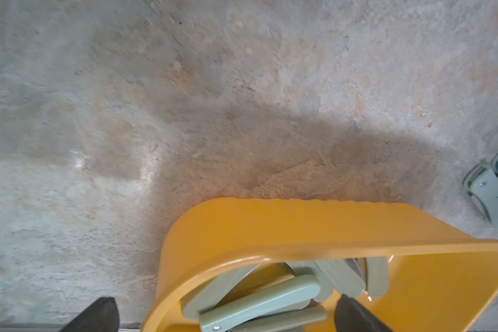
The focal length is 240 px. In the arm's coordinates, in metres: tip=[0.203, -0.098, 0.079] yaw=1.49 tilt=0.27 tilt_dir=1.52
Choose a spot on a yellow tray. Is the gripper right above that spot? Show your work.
Yellow tray: at (451, 270)
Where the gripper would land: (199, 208)
Offset right in the image ≈ 0.198 m
Offset up in the image ≈ -0.066 m
Image right, in the arm's axes = (cos(yaw), sin(yaw)) = (cos(1.49), sin(1.49)) = (0.081, 0.997)
Image up, in the arm's axes = (-sin(yaw), cos(yaw)) = (-0.997, 0.081)
Move = offset right * image right + offset up * image up = 0.198 * (0.081, 0.997) + (-0.066) * (-0.997, 0.081) = (0.082, 0.192) m
Target = tip + move = (0.203, -0.098) + (0.082, 0.192) = (0.285, 0.094) m
Distance to move = sqrt(0.082^2 + 0.192^2) = 0.209 m
Lined up (within 0.02 m)? 0.209 >= 0.02, so no
